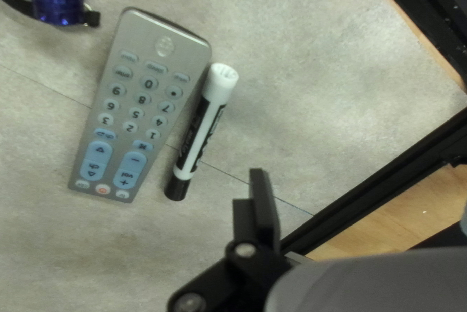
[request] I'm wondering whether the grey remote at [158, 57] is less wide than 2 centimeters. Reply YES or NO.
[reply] NO
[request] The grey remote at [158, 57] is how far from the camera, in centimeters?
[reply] 19.0
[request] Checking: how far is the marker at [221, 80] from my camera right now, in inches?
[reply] 8.5
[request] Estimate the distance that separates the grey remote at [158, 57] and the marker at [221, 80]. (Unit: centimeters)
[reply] 4.2
